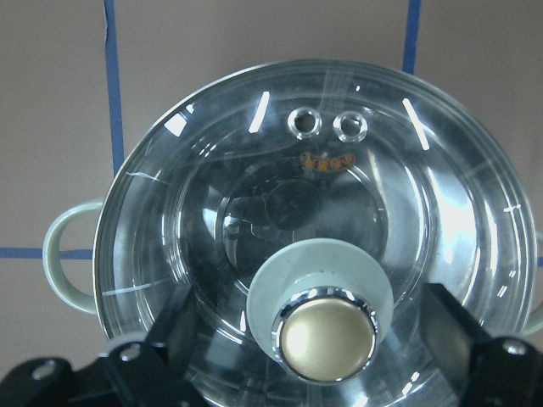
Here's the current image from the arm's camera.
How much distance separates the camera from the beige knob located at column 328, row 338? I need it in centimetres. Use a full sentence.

Relative to the camera, the beige knob located at column 328, row 338 sits at a depth of 15.5 centimetres.

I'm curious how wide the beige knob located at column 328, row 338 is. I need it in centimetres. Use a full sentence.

The span of the beige knob located at column 328, row 338 from edge to edge is 3.8 centimetres.

